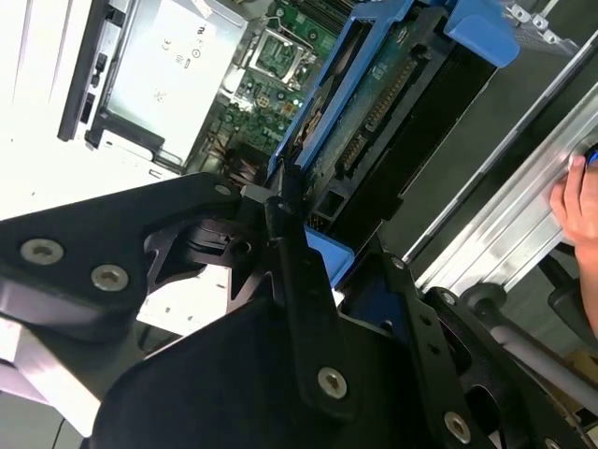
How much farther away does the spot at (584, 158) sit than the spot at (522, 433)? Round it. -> 40 cm
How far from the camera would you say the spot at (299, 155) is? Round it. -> 17 cm
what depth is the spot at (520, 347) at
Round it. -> 55 cm
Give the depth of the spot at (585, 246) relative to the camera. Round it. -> 54 cm
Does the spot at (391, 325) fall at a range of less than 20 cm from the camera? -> Yes
